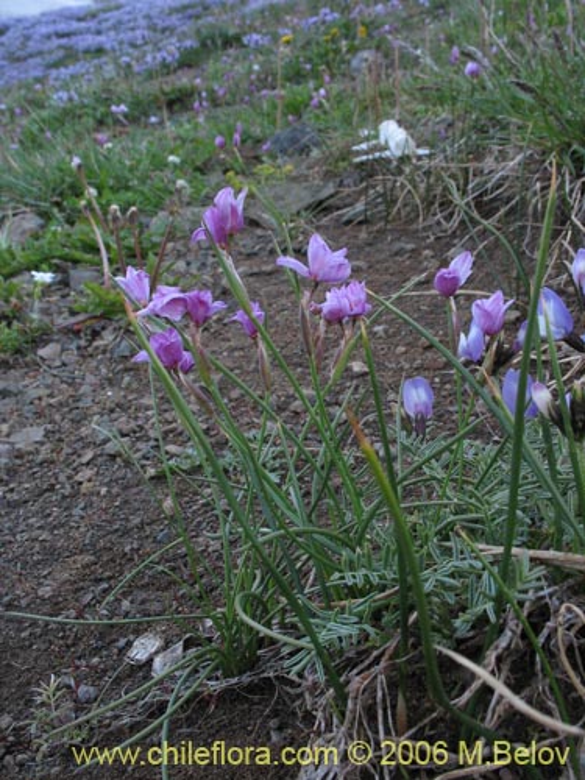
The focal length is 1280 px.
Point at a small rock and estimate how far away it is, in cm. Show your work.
Position in the image: (295, 141)
Edges: (270, 144), (317, 136)
Size in pixels = √((317 - 270)² + (144 - 136)²) = 48 px
Actual size ≈ 7.5 cm
Distance from the camera = focal length · actual size / size in pixels = 1280 · 7.5 / 48 = 200.0 cm
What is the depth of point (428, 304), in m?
1.267
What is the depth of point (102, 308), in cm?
140.6
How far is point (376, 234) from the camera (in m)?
1.509
